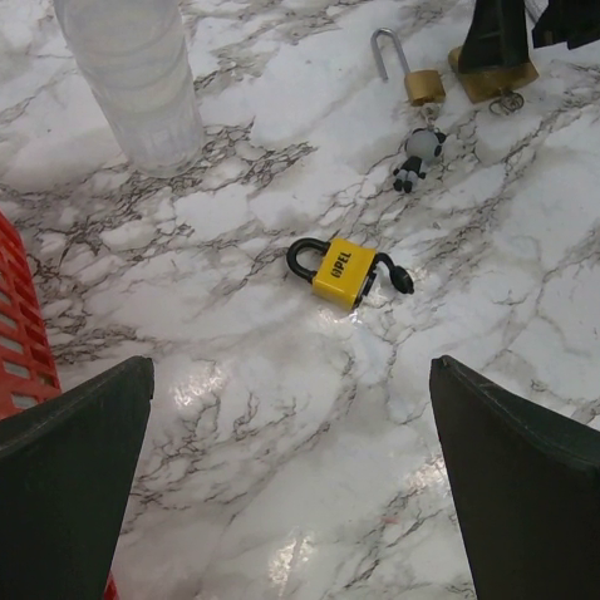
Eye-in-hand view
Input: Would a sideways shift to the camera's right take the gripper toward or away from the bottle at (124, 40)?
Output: Away from
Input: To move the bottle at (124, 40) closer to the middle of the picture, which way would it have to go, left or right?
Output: Right
